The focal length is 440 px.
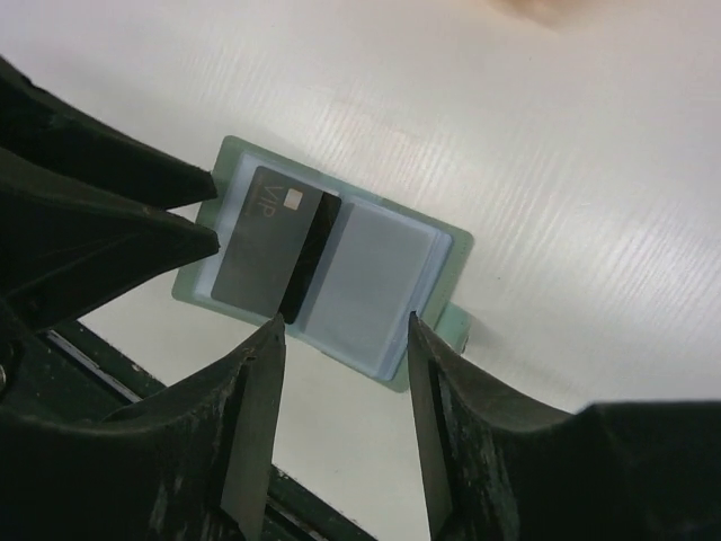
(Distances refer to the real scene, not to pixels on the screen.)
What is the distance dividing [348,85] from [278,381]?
203 millimetres

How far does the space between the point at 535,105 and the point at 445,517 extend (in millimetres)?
224

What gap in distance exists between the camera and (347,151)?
274 mm

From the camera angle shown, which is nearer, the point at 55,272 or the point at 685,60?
the point at 55,272

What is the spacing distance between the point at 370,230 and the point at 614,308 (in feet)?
0.459

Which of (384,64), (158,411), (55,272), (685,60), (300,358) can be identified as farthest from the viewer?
(300,358)

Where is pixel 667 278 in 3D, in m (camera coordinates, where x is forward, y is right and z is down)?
(0.225, 0.157, 0.003)

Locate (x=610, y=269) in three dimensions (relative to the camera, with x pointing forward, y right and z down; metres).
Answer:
(0.233, 0.131, -0.002)

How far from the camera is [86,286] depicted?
0.584ft

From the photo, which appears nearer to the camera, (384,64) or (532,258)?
(532,258)

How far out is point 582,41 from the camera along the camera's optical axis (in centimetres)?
23.4

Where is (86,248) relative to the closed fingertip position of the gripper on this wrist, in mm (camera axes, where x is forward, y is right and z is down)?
(17, -99, -29)

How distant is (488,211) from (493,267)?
1.26 inches

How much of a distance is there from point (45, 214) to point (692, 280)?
287 millimetres

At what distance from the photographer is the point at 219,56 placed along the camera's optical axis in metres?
0.299

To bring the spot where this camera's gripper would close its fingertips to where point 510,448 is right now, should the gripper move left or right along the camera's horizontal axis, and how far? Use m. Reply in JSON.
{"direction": "right", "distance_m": 0.022}

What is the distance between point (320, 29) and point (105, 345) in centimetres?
27.8

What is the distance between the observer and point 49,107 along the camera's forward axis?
0.170 m

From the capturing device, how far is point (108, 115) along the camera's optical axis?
1.078 ft

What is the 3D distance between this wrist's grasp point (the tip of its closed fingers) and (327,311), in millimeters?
126

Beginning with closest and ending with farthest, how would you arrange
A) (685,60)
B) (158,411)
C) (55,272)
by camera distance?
(158,411), (55,272), (685,60)

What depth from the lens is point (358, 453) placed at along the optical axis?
0.278 metres

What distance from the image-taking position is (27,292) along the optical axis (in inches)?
6.58

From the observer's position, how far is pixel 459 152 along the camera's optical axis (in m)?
0.254

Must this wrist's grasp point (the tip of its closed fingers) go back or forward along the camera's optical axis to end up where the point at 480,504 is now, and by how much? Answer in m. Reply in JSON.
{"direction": "back", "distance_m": 0.087}

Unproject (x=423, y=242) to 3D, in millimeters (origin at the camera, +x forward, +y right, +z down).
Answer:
(253, 34, -17)

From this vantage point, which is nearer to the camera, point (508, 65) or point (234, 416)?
point (234, 416)
